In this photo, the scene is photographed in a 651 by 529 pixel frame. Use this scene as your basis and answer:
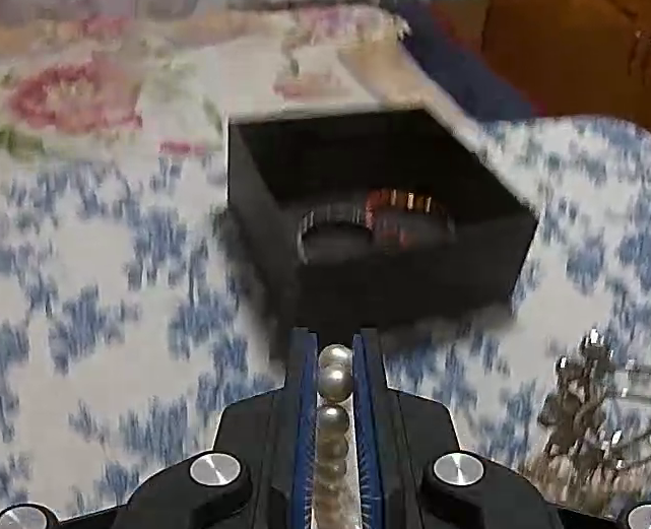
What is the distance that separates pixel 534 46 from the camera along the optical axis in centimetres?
177.1

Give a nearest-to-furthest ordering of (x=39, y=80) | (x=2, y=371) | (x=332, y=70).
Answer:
(x=2, y=371) < (x=39, y=80) < (x=332, y=70)

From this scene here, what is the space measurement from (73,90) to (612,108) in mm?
1365

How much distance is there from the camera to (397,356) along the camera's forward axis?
300 millimetres

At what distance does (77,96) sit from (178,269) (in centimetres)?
86.8

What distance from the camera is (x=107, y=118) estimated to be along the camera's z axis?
1.003 meters

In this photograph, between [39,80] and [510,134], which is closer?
[510,134]

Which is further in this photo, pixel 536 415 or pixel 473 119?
pixel 473 119

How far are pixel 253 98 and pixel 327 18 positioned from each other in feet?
1.519

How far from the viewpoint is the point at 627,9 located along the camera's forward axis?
1428 mm

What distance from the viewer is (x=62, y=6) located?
72.36 inches

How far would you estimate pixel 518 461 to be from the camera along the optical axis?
0.842ft

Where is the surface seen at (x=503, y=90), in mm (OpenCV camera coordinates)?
(370, -355, 1225)

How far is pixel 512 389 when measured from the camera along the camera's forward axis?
290mm

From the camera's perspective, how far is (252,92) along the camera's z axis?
44.72 inches

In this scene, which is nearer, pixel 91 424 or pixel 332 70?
pixel 91 424

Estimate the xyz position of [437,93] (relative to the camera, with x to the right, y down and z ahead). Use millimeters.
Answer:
(223, -337, 1199)

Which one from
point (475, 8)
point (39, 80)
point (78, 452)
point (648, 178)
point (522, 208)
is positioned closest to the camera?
point (78, 452)

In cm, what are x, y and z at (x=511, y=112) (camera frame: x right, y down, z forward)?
(36.6, -29.4, 116.4)

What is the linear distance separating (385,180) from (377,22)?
45.93 inches

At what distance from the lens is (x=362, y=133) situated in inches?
15.09

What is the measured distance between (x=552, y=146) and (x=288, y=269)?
1.009 ft

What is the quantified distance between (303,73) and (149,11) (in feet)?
3.517
